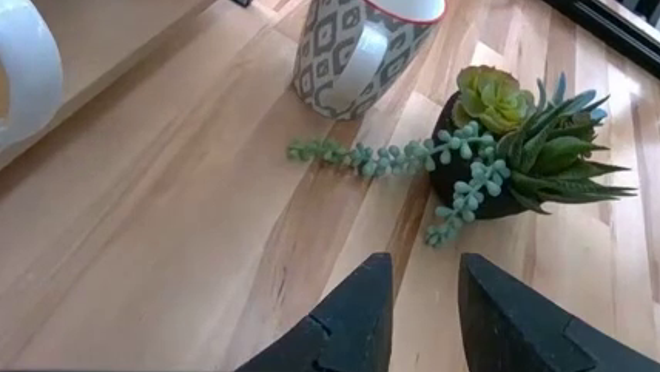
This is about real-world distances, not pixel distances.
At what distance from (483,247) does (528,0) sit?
44.9cm

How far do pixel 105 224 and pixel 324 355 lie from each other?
23.6 centimetres

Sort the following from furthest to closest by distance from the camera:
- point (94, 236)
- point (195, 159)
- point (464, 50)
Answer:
point (464, 50)
point (195, 159)
point (94, 236)

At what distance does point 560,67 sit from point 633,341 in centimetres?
34.9

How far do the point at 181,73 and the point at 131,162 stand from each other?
8.2 cm

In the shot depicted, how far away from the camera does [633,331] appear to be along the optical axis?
1.206ft

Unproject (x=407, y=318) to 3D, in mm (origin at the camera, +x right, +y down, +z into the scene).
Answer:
(48, 82, 303)

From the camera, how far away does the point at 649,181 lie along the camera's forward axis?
1.674 feet

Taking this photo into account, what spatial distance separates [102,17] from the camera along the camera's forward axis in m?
0.29

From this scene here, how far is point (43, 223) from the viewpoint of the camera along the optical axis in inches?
10.22

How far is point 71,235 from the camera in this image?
0.856 feet

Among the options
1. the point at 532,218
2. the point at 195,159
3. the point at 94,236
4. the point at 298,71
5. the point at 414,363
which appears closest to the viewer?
the point at 94,236

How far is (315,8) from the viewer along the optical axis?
32.8cm

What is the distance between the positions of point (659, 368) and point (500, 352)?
0.02 m

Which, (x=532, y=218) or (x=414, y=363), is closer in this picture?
(x=414, y=363)

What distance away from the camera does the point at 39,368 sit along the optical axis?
0.735 ft

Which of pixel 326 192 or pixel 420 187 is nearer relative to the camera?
pixel 326 192

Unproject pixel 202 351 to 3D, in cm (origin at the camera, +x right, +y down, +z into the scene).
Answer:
(-6.1, 8.1, 25.0)

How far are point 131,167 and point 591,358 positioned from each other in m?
0.28

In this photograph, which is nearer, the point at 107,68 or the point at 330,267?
the point at 107,68

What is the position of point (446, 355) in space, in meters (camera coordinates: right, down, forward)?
(0.071, 0.103, 0.297)

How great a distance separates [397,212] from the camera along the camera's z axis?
349mm

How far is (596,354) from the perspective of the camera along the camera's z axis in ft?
0.20
